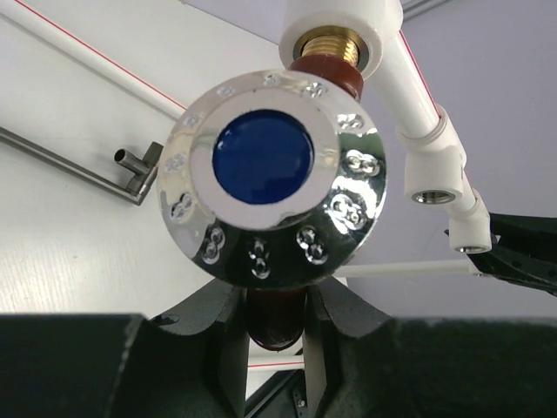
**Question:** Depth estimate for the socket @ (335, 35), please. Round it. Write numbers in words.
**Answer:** twelve centimetres

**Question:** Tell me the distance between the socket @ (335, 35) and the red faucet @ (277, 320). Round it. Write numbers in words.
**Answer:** ten centimetres

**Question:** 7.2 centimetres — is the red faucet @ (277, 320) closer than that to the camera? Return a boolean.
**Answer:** false

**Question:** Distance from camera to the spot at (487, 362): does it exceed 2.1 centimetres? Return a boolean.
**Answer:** true

